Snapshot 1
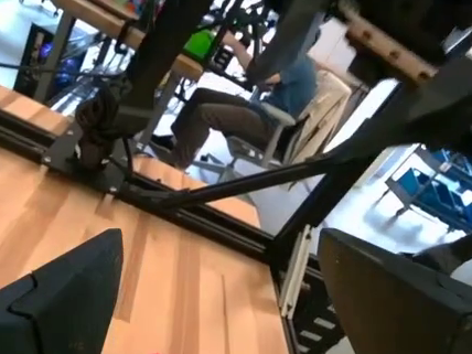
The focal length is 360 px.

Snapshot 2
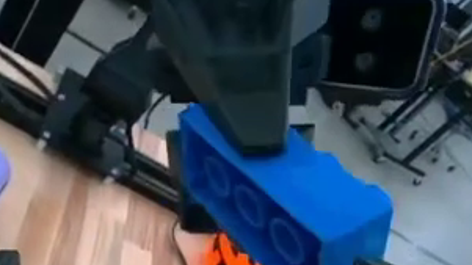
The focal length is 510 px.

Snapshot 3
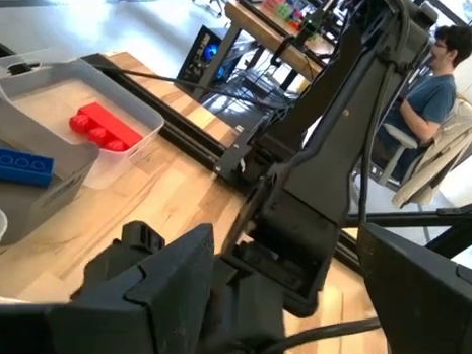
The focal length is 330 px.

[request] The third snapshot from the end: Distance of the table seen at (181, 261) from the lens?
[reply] The camera sees the table seen at (181, 261) at a depth of 528 millimetres.
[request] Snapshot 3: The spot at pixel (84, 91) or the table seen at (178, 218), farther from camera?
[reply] From the camera's viewpoint, the farther of the spot at pixel (84, 91) and the table seen at (178, 218) is the spot at pixel (84, 91).
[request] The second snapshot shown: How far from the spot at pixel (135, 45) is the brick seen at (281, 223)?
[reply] The Euclidean distance from the brick seen at (281, 223) to the spot at pixel (135, 45) measures 534 millimetres.
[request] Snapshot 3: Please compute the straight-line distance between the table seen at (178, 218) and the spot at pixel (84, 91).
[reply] The estimated distance from the spot at pixel (84, 91) to the table seen at (178, 218) is 282 millimetres.
